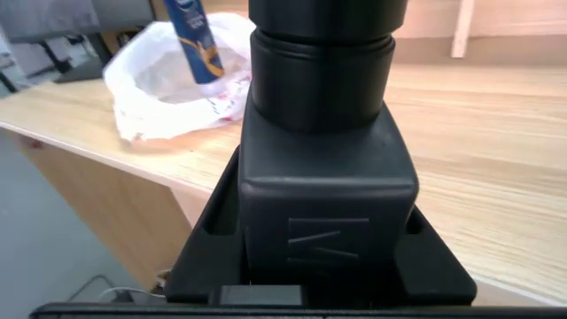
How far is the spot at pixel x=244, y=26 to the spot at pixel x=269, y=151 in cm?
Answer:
55.2 centimetres
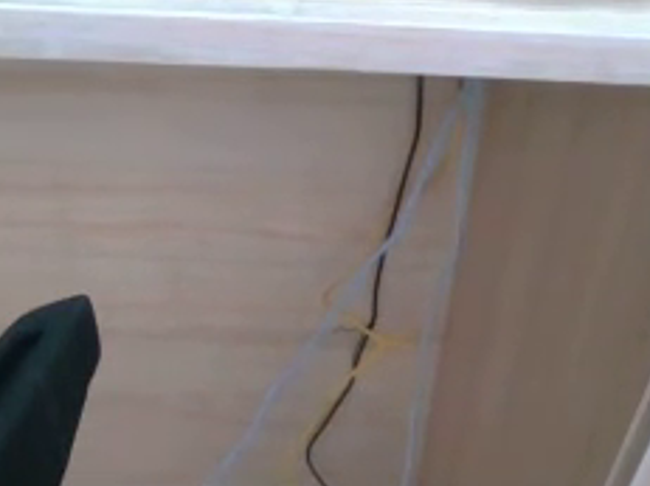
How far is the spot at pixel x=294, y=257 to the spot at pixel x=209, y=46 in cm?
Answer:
61.5 centimetres
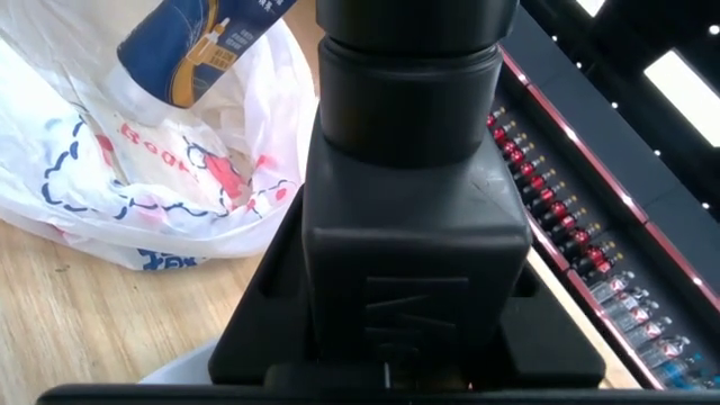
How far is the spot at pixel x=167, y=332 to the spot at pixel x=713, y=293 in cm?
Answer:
192.6 centimetres
